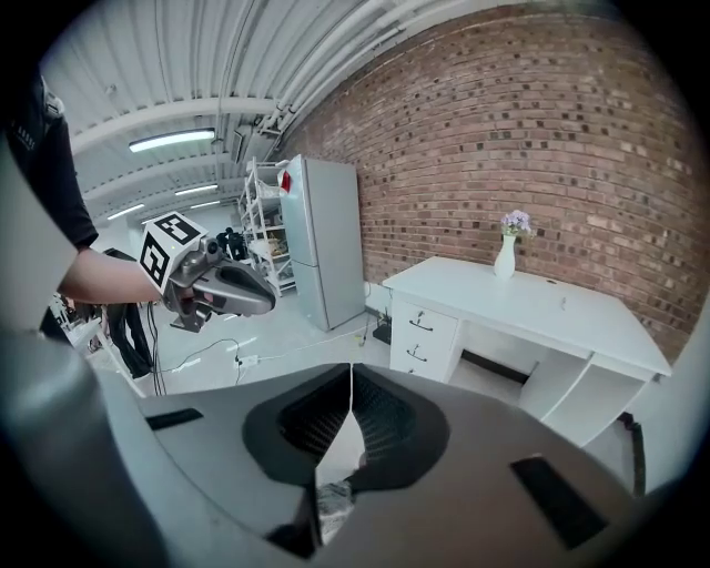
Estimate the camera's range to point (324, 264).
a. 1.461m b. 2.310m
a. 1.461m
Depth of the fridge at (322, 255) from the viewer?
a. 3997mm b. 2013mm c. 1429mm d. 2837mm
c. 1429mm
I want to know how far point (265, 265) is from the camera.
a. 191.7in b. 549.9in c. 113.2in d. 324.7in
c. 113.2in
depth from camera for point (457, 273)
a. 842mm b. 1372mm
a. 842mm
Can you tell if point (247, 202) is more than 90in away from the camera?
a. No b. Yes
b. Yes
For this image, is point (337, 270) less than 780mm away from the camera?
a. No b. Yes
a. No
